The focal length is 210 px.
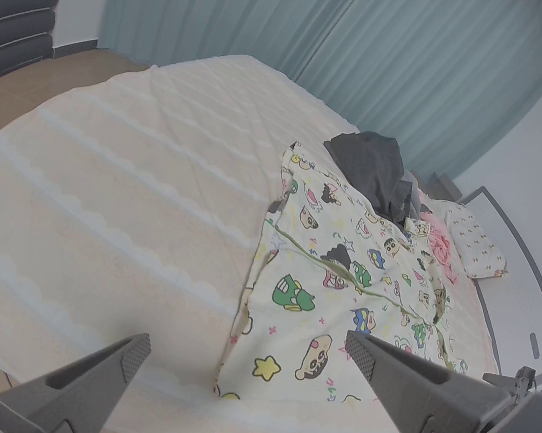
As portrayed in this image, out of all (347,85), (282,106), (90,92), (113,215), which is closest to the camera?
(113,215)

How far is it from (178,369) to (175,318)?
0.038m

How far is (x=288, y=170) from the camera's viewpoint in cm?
37.0

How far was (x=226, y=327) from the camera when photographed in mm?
154

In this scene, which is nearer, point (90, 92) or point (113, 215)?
point (113, 215)

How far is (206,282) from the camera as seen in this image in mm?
168

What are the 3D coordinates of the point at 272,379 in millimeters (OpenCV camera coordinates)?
(4, 135, 143)

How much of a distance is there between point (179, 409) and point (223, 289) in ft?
0.336

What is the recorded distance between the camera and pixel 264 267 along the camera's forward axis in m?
0.203

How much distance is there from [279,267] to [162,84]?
0.421m

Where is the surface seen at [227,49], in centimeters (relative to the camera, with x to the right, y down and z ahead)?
(-27.5, -120.6, 125.4)

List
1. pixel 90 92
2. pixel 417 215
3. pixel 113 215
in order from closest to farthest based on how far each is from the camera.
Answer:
pixel 113 215
pixel 90 92
pixel 417 215

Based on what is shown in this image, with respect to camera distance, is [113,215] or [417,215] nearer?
[113,215]

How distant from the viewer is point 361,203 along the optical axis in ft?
1.498

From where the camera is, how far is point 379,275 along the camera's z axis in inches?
13.00

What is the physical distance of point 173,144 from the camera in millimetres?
257

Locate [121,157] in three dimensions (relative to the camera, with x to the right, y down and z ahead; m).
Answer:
(-0.166, -0.071, 0.197)

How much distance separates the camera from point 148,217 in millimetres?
174

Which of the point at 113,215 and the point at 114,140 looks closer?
the point at 113,215

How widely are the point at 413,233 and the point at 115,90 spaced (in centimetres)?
74.0

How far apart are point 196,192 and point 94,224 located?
0.114 metres

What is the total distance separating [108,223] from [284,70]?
159.4 cm

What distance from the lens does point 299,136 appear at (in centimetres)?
53.9
